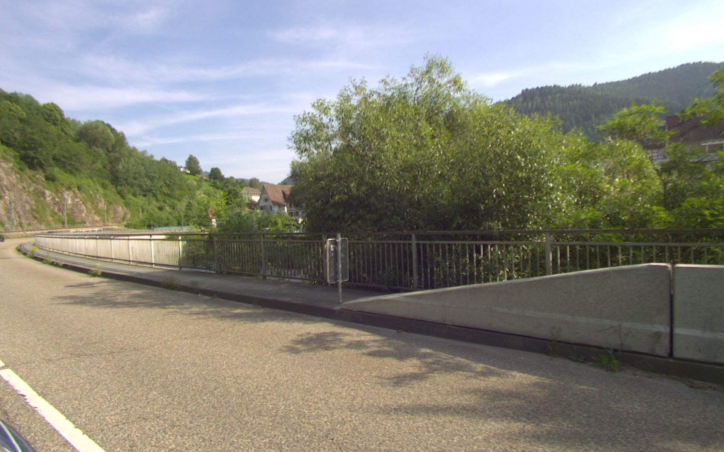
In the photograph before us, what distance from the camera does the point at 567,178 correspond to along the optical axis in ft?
21.9

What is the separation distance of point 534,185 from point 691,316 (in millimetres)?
3305

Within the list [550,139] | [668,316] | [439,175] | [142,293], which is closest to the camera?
[668,316]

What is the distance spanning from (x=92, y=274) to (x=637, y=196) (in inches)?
673

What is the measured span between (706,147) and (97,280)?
54.3 ft

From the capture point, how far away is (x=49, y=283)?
14088 millimetres

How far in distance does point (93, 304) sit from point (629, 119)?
33.8 feet

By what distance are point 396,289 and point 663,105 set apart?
5.02 metres

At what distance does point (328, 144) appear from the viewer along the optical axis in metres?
8.97

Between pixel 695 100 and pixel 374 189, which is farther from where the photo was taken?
pixel 374 189

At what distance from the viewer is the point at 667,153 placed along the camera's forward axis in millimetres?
5658

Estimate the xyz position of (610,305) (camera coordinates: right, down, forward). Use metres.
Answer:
(2.72, 0.84, 4.77)

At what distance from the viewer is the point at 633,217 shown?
7009 millimetres

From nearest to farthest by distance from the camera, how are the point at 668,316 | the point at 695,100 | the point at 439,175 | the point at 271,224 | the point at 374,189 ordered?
the point at 668,316 < the point at 695,100 < the point at 439,175 < the point at 374,189 < the point at 271,224

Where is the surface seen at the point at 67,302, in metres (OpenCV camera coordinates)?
(-6.67, 1.68, 9.72)

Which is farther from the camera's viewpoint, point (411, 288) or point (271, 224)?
point (271, 224)

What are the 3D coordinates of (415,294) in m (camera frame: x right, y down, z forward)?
(1.12, 1.38, 9.01)

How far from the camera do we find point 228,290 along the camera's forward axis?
1011cm

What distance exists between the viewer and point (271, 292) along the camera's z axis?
935 centimetres

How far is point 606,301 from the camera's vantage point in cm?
478

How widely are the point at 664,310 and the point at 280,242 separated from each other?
7.90 m

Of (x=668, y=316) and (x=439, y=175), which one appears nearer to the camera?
(x=668, y=316)

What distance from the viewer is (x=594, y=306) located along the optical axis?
4.83 metres
